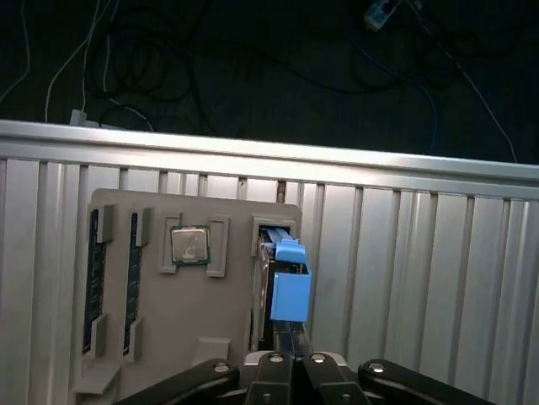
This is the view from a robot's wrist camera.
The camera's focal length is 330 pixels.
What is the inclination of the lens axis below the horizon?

Roughly 87 degrees.

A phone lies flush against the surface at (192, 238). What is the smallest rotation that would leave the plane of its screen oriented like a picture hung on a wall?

Roughly 89 degrees.

